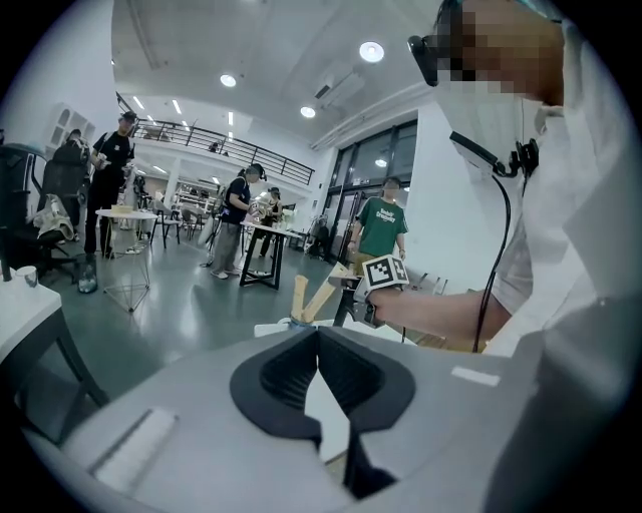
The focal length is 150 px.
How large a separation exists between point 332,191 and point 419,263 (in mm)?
4142

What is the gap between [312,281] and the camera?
2.679 metres

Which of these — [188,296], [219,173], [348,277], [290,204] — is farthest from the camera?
[290,204]

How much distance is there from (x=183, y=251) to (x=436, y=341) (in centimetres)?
414.8

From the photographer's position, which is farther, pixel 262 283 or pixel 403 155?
pixel 403 155

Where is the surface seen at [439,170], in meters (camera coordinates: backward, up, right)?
(-2.132, 1.551, 2.260)

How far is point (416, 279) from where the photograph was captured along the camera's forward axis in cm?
202.9

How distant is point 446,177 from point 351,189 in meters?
2.928

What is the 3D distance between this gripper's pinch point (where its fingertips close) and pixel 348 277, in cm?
27.5

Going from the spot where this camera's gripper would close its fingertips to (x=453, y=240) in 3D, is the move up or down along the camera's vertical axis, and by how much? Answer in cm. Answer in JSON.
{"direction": "up", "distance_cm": 27.6}

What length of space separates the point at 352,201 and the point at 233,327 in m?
4.562

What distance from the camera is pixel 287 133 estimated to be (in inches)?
213.96

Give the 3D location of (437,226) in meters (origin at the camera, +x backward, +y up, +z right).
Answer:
(-2.167, 0.478, 2.057)

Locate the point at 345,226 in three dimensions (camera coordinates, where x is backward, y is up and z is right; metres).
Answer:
(-4.666, 0.881, 0.899)

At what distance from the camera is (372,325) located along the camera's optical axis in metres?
0.319

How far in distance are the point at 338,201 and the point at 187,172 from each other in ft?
20.277

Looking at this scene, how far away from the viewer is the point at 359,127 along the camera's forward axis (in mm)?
4133

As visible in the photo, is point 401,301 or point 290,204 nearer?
point 401,301

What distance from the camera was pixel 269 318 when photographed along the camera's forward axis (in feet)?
4.191

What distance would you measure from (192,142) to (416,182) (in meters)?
7.545

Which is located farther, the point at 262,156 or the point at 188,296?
the point at 262,156

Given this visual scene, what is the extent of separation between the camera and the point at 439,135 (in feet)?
6.781

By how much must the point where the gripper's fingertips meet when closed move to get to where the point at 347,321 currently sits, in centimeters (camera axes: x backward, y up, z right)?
(-54.1, -24.9, 13.2)

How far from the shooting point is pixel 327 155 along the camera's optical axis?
5.675m

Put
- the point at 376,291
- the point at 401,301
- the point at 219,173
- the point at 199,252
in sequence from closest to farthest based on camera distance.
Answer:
the point at 401,301, the point at 376,291, the point at 199,252, the point at 219,173

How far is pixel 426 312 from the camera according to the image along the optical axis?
0.238 meters

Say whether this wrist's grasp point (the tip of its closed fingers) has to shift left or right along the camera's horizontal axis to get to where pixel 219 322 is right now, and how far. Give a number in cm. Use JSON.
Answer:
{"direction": "left", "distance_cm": 76.2}
